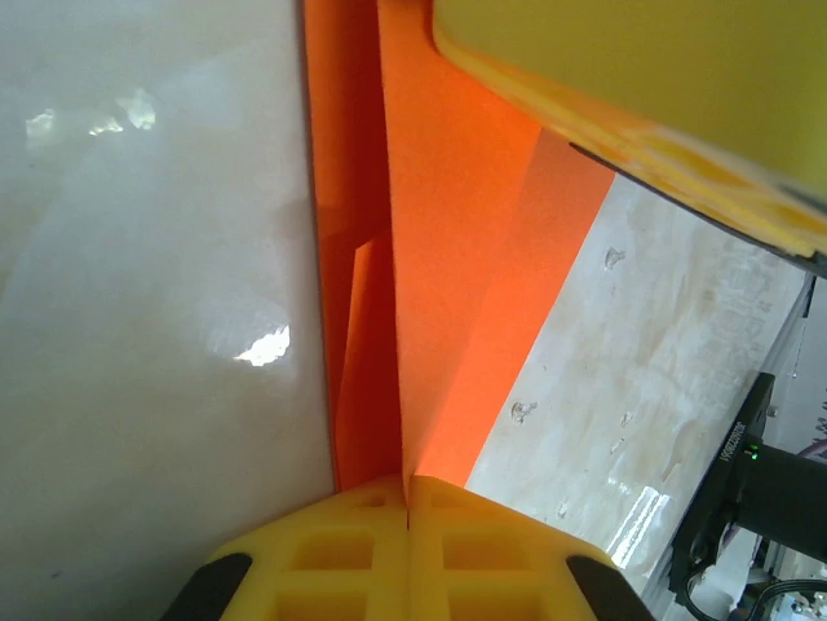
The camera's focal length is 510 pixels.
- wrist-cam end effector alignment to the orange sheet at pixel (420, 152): right 0.0 inches, up 2.4 inches
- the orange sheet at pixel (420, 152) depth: 2.7 inches
